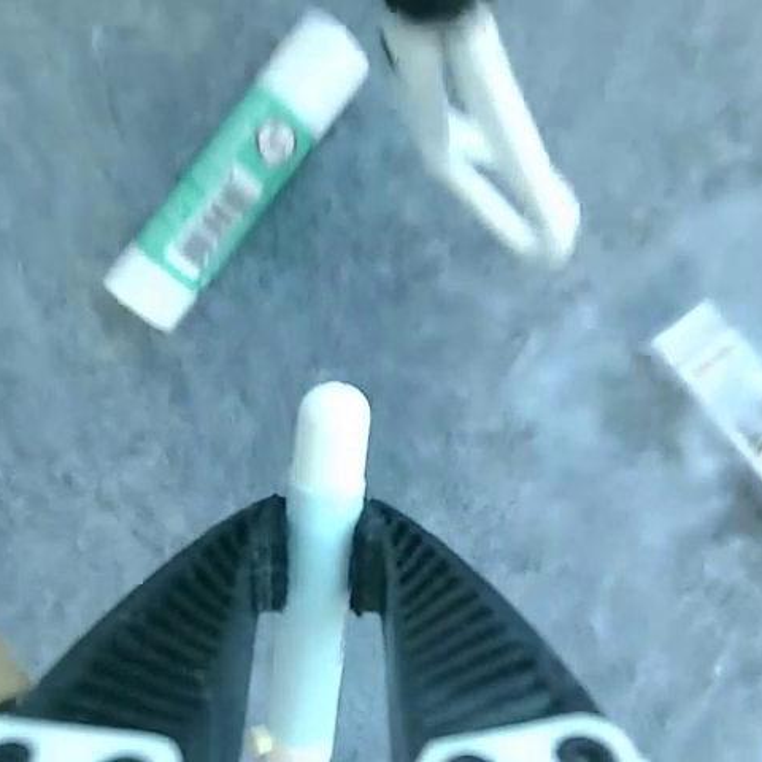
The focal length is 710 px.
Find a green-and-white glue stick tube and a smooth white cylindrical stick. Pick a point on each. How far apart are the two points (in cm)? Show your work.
Green-and-white glue stick tube: at (235, 191), depth: about 17.1 cm
Smooth white cylindrical stick: at (330, 437), depth: about 11.8 cm
Difference in the image plane: about 6.0 cm
Depth difference = 17.1 - 11.8 = 5.3 cm
Total distance = sqrt(difference in the image plane^2 + depth difference^2) = sqrt(6.0^2 + 5.3^2) = 8.0 cm
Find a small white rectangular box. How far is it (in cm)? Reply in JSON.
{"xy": [759, 421], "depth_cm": 16.1}
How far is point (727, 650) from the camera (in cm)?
17.2
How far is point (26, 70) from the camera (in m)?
0.191
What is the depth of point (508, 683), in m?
0.085
